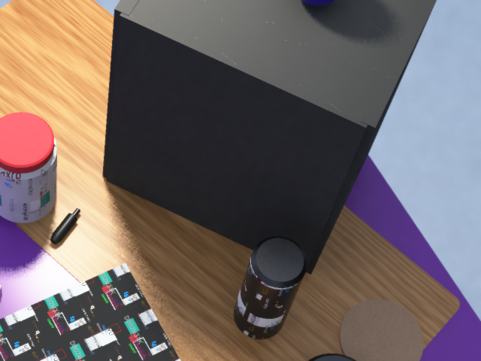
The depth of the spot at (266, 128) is 106 centimeters.
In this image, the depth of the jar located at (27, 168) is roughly 114 centimeters.
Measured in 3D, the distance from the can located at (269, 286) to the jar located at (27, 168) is 26 centimeters.
